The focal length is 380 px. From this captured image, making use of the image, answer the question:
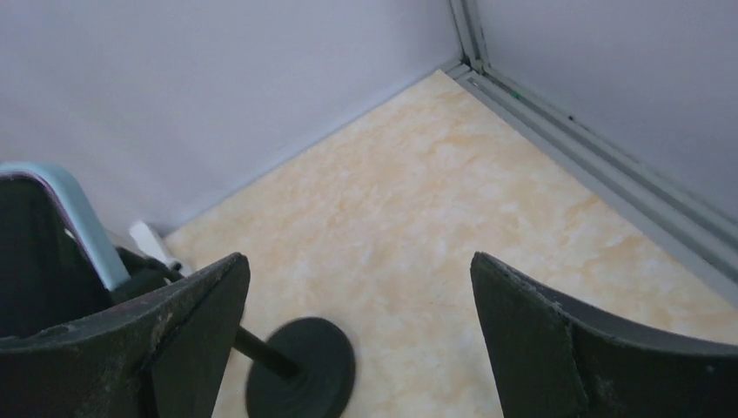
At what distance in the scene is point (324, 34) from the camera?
0.535m

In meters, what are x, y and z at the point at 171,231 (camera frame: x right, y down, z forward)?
(-0.336, 0.033, 0.638)

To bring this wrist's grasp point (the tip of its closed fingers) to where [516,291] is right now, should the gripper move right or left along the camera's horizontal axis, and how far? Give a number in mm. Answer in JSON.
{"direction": "right", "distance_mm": 46}

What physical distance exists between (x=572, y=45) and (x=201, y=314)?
0.418 m

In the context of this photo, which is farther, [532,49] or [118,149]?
[118,149]

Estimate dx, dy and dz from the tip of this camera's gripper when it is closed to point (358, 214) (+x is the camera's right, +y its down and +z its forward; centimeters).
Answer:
(-0.9, -1.7, 30.5)

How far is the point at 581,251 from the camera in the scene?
12.25 inches

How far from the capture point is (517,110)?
0.458 metres

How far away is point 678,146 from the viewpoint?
0.316m

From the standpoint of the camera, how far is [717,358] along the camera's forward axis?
0.046 metres

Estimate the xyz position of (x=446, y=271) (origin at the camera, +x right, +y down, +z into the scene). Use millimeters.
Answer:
(72, 56, 355)

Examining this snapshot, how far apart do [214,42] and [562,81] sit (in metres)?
0.442

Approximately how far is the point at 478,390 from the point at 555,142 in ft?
0.873

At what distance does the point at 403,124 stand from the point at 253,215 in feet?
0.825

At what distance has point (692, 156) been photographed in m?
0.308

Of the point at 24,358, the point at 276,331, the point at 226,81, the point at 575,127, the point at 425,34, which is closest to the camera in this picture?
the point at 24,358

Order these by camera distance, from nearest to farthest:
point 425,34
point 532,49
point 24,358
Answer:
1. point 24,358
2. point 532,49
3. point 425,34

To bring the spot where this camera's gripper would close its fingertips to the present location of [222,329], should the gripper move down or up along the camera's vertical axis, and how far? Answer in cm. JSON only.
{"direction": "down", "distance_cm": 1.8}

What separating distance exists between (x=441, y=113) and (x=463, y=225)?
194 mm

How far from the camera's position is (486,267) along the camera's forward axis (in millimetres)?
134

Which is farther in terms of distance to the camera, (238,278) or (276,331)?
(276,331)

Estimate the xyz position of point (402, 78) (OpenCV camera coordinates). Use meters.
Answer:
(0.054, -0.214, 0.606)

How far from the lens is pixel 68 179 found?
0.474 ft

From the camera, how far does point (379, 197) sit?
457 millimetres

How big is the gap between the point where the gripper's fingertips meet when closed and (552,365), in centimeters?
7.9

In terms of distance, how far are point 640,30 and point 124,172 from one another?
0.663 meters

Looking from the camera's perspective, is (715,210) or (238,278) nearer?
(238,278)
